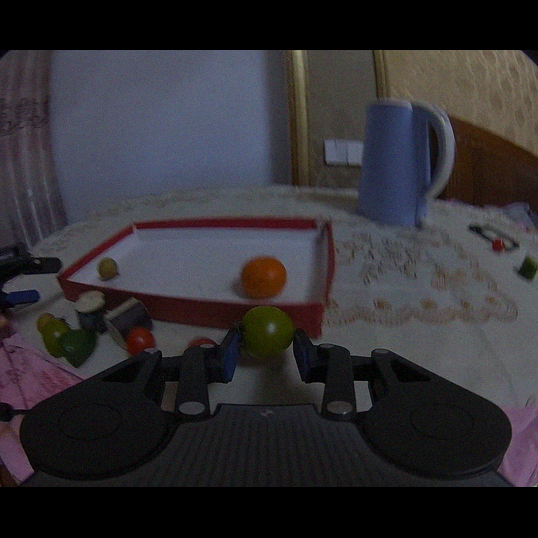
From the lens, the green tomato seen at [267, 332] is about 12.7 cm away.
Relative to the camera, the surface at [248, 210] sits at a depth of 50.7 cm.
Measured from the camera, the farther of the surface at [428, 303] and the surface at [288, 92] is the surface at [288, 92].
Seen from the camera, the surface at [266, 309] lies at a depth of 13.5 cm.
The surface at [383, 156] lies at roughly 36.8 cm from the camera.
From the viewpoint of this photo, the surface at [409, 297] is 22.6 cm away.
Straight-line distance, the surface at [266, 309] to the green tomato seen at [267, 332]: 1.4 cm.
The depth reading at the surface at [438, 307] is 20.7 cm.
